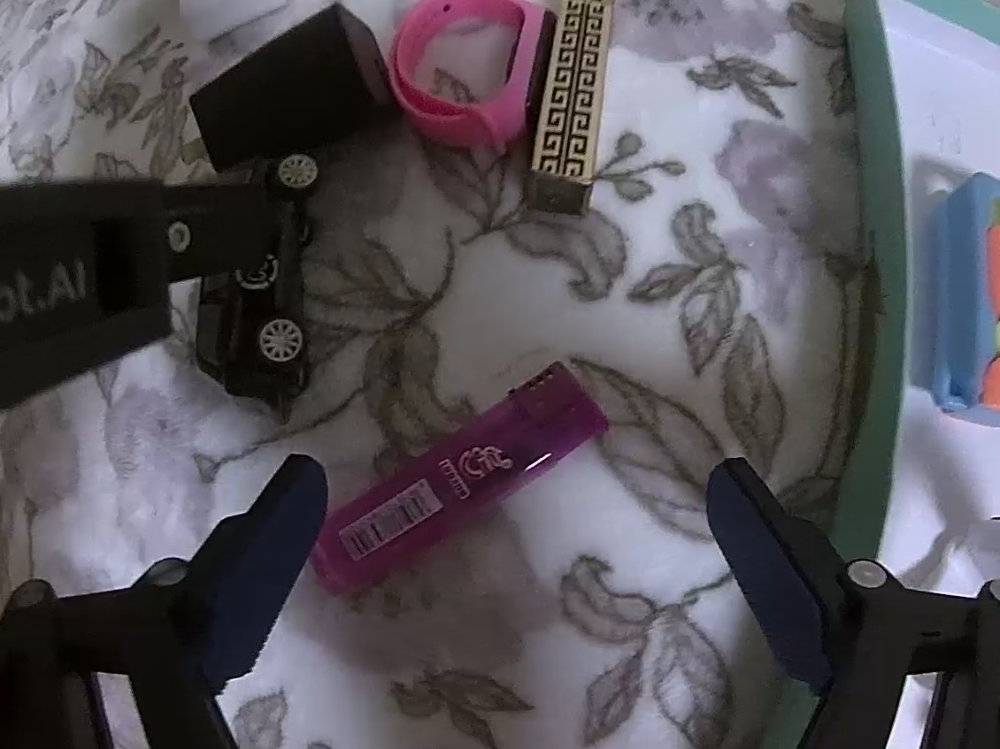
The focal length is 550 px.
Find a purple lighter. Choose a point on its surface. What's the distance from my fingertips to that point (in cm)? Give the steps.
Where the fingertips would meet: at (517, 459), depth ≈ 12.9 cm
Purple lighter: at (463, 477), depth ≈ 12.0 cm
Ahead = object depth − fingertip depth = 12.0 − 12.9 = -0.9 cm
Right of the fingertips ≈ -1.2 cm
Down from the fingertips ≈ 0.2 cm
Distance = √(ahead² + right² + down²) = √((-0.9)² + (-1.2)² + 0.2²) = 1.5 cm
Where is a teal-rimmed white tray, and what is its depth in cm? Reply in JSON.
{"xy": [870, 148], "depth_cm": 12.8}
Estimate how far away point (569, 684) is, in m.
0.111
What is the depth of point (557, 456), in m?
0.120
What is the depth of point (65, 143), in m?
0.187
